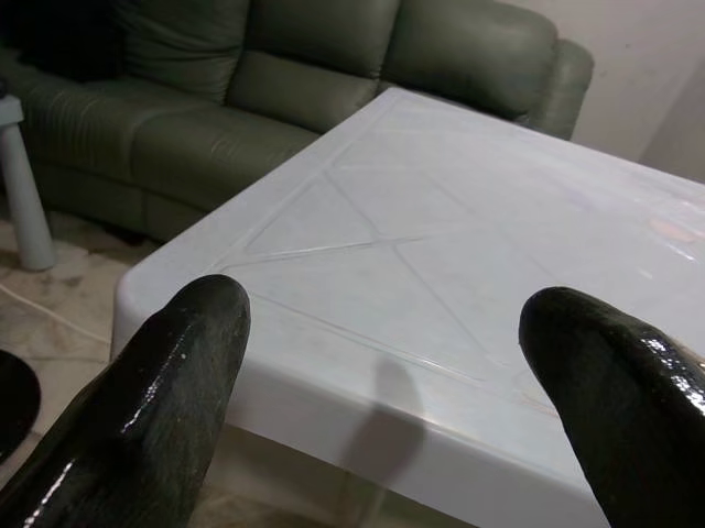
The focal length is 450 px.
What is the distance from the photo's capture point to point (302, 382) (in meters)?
0.173

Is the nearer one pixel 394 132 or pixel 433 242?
pixel 433 242

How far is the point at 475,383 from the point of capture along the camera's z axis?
19.2 centimetres

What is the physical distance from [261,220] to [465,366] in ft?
0.466

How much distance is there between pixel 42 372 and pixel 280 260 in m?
0.940

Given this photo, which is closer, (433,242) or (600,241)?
(433,242)

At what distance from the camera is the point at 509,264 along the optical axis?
1.000 ft

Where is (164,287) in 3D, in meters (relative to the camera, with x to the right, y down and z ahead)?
(-0.081, 0.011, 0.188)

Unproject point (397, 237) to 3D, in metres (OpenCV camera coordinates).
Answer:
(0.027, -0.016, 0.294)

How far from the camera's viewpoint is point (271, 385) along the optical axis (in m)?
0.175

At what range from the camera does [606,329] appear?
0.249 feet

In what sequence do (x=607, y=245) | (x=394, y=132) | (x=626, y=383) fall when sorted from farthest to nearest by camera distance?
(x=394, y=132) → (x=607, y=245) → (x=626, y=383)

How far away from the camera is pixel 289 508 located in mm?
839

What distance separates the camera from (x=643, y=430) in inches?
2.56

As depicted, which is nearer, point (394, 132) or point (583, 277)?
point (583, 277)

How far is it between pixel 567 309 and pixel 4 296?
4.213 feet

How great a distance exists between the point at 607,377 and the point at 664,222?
1.807 feet

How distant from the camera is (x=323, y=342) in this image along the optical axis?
0.188 m

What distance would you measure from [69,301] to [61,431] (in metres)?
1.214

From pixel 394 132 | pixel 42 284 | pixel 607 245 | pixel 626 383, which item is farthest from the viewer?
pixel 42 284

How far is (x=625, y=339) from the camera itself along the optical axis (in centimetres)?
7.2

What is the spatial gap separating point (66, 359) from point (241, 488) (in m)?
0.474

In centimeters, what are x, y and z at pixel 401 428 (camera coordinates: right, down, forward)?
(1.7, 6.4, 17.1)
